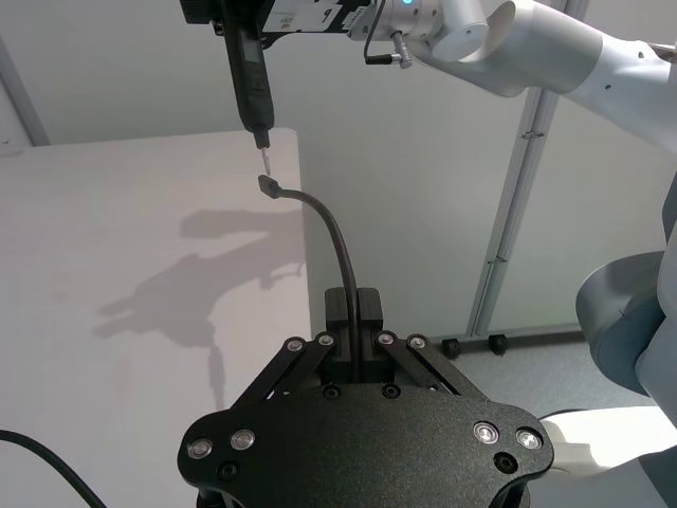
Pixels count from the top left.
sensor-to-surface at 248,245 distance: 49.6 centimetres
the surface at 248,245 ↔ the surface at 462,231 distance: 57.4 centimetres
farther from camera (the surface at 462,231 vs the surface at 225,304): the surface at 462,231
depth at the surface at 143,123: 77.5 centimetres
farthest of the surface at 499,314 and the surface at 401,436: the surface at 499,314
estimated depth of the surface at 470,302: 104.2 centimetres
